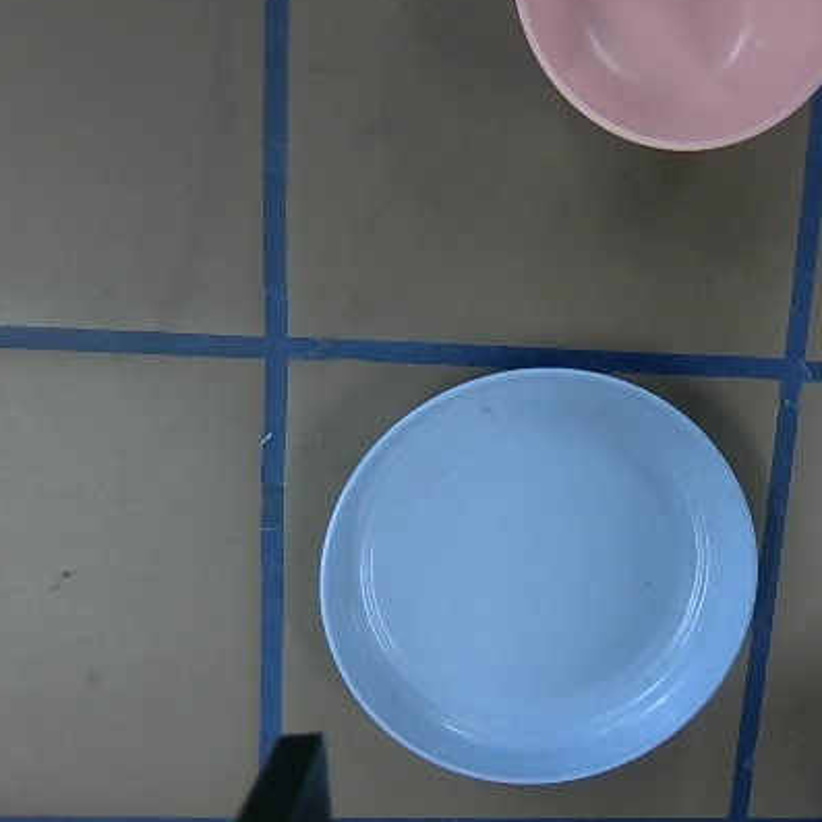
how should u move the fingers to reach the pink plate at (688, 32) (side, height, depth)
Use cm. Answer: 6 centimeters to the right, 19 centimeters up, 27 centimeters forward
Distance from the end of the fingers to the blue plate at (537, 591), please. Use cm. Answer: about 30 centimeters
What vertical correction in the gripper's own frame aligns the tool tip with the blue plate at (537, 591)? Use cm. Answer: 6 centimeters down
